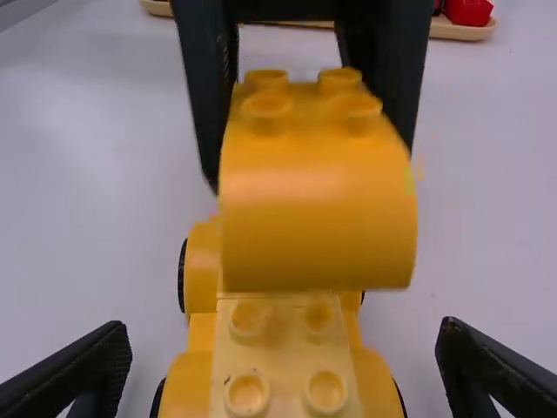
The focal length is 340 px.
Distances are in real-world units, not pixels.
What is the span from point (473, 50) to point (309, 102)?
34.9 centimetres

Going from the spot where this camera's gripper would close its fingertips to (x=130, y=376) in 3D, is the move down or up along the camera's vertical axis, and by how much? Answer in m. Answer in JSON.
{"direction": "down", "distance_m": 0.018}

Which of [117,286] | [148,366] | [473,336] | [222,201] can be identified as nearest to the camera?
[222,201]

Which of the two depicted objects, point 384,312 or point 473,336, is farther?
point 384,312

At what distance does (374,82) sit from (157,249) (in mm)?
109

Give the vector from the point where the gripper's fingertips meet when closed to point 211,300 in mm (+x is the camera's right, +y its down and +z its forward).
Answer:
(-21, -9, 7)

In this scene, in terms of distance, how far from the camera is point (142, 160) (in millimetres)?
186

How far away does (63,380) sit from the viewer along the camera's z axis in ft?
0.221

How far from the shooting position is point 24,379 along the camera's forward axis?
6.3 cm

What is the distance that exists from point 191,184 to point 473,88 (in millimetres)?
240

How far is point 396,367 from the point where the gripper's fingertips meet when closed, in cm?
4.7

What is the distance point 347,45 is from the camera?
0.105 meters

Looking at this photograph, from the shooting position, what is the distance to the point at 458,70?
0.976 ft

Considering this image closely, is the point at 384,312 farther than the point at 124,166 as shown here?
No

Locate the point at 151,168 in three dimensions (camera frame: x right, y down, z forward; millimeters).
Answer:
(-68, -24, 182)

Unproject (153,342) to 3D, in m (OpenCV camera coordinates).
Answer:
(-0.043, 0.045, 0.117)

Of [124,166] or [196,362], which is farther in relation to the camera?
[124,166]

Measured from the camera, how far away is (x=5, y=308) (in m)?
0.123

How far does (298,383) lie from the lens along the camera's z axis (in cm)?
7.3

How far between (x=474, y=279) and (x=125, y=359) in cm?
13.4

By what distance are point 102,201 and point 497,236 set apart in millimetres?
189

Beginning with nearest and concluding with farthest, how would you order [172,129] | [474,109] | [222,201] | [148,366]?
[222,201], [148,366], [172,129], [474,109]

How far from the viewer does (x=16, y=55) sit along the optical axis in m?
0.269

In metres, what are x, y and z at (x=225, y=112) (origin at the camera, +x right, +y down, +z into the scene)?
(-0.011, -0.020, 0.067)

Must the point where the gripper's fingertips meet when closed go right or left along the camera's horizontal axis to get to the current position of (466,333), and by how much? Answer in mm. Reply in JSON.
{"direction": "right", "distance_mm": 44}

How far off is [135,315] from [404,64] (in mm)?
116

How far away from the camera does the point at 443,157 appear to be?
0.203 meters
